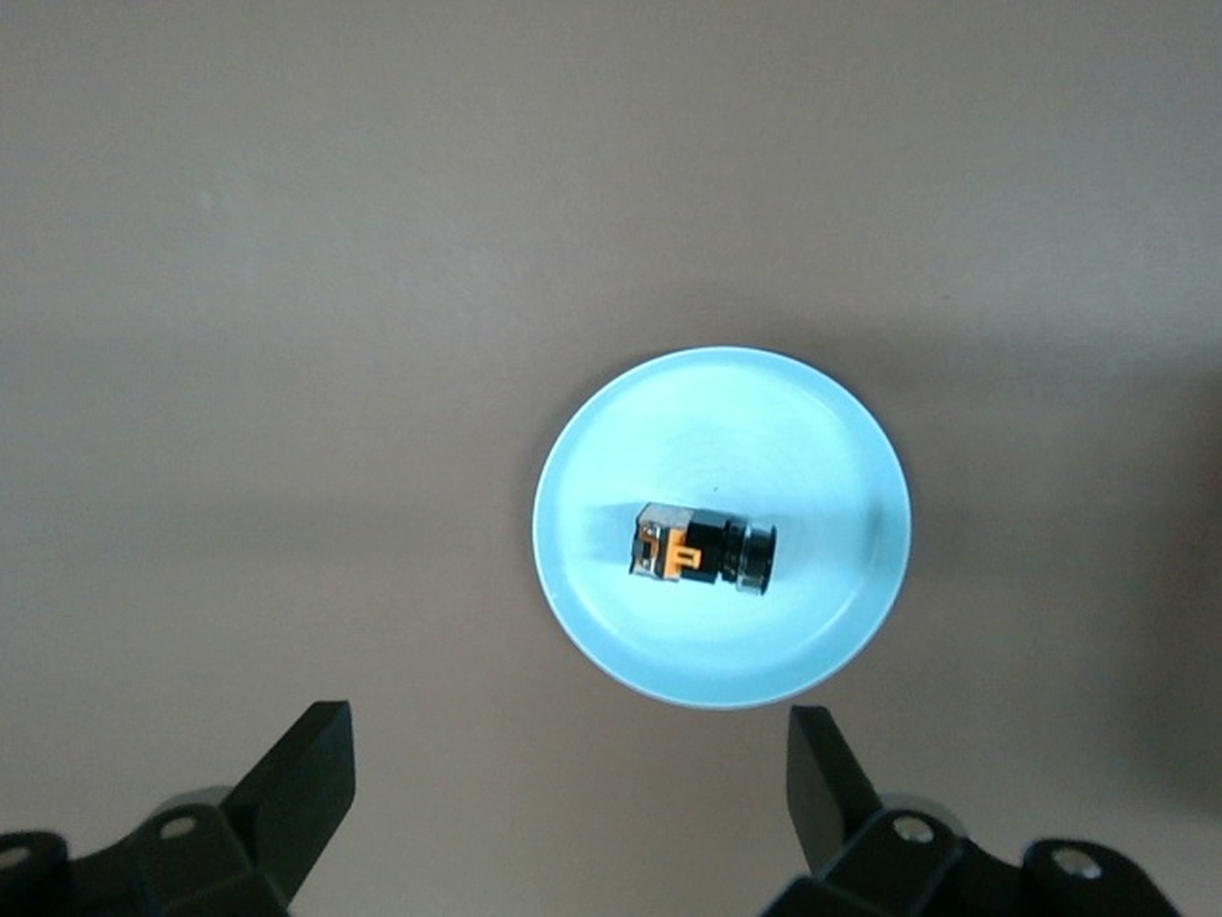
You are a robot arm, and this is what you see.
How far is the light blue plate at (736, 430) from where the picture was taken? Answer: 370 mm.
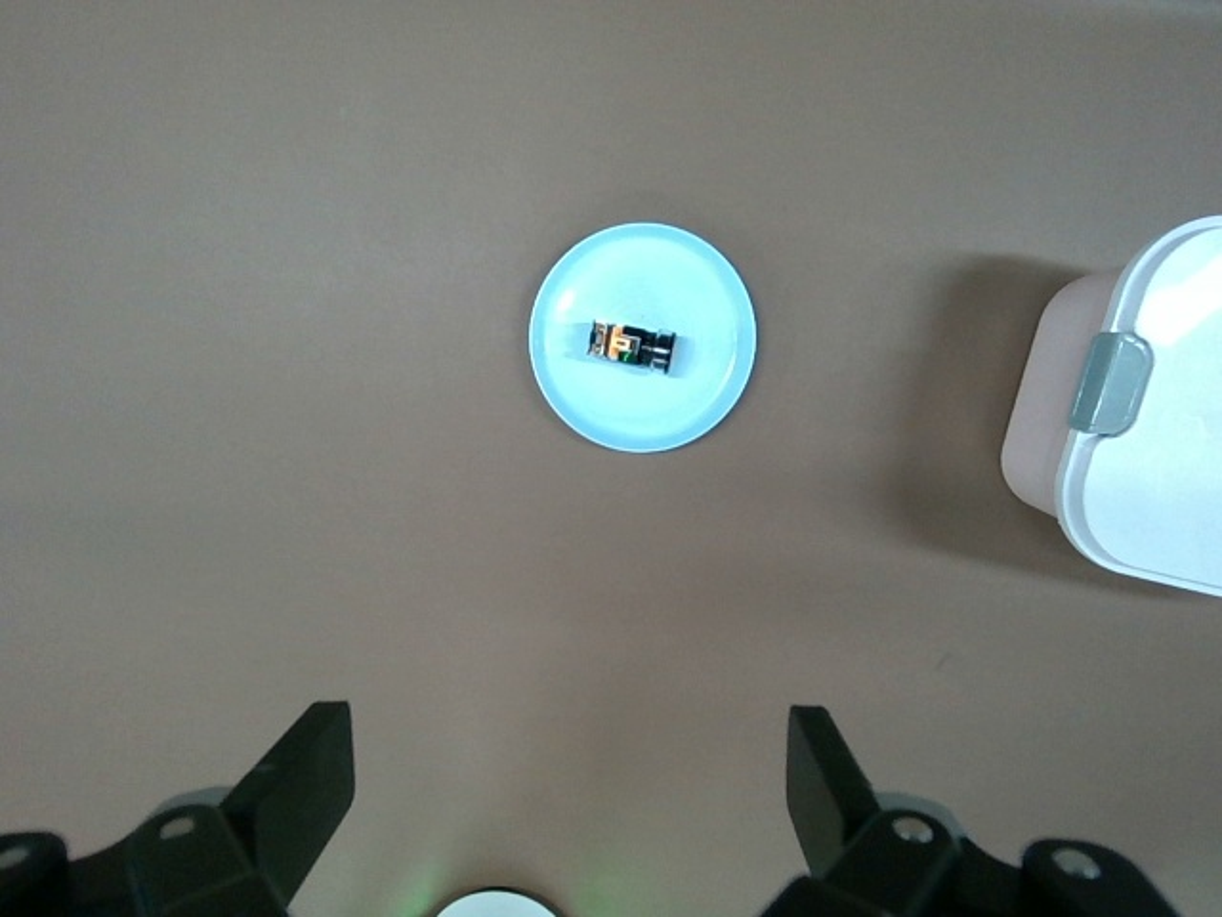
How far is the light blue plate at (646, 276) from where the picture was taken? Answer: 612 mm.
